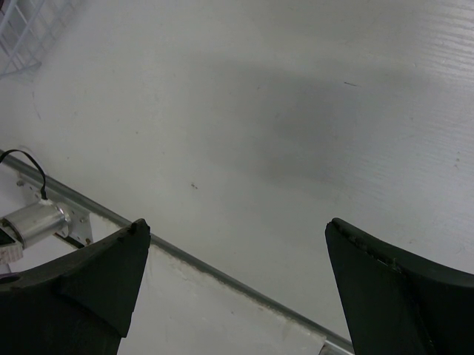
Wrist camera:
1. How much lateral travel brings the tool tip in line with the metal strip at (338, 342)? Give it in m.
Right by 0.116 metres
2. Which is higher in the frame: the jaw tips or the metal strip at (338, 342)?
The jaw tips
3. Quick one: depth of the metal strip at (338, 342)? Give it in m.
About 0.338 metres
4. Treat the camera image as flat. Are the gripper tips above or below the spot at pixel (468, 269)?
Above
